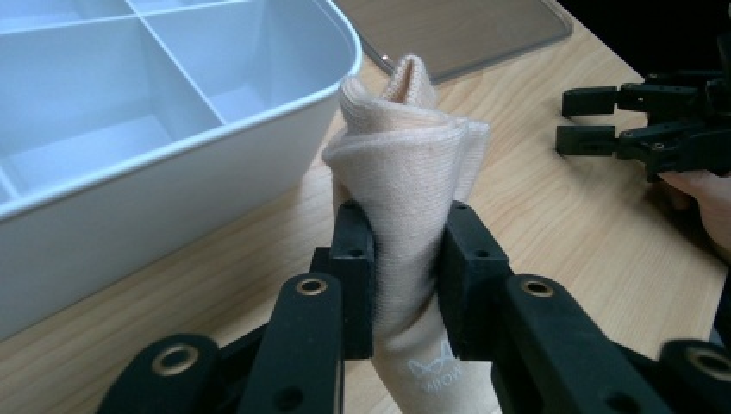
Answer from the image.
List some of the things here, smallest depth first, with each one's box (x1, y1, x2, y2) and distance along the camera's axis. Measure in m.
white plastic divided box: [0, 0, 360, 338]; 0.178 m
translucent gray plastic lid: [336, 0, 572, 83]; 0.331 m

